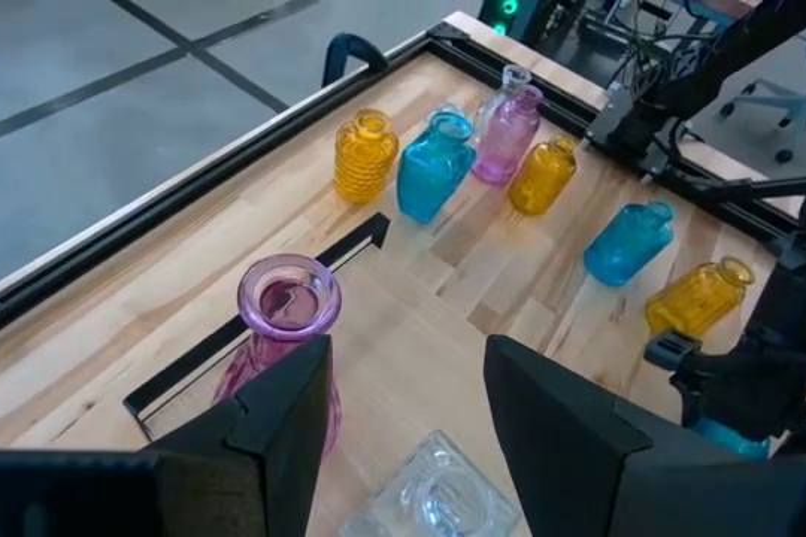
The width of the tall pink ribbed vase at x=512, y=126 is 2.4 inches.
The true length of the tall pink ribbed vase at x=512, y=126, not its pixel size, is 5.1 inches.
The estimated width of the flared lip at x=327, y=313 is 1.3 inches.
